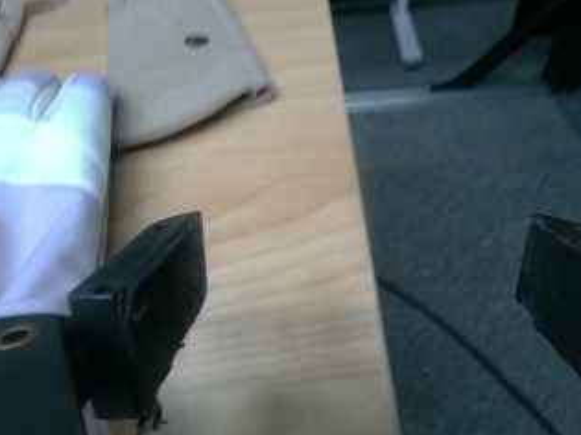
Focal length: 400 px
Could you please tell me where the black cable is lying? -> The black cable is lying on the carpeted floor beside the table.
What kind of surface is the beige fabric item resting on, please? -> A light wood-grain tabletop
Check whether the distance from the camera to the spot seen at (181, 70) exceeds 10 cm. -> Yes
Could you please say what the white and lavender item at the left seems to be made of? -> Soft fabric
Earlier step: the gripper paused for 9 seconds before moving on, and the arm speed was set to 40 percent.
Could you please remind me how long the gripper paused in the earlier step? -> The gripper paused for 9 seconds.
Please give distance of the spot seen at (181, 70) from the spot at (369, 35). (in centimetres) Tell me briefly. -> approx 151.3 cm
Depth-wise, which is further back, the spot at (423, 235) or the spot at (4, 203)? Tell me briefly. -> Looks like the spot at (423, 235).
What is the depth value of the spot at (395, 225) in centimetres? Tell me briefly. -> Looks like 92.0 cm.
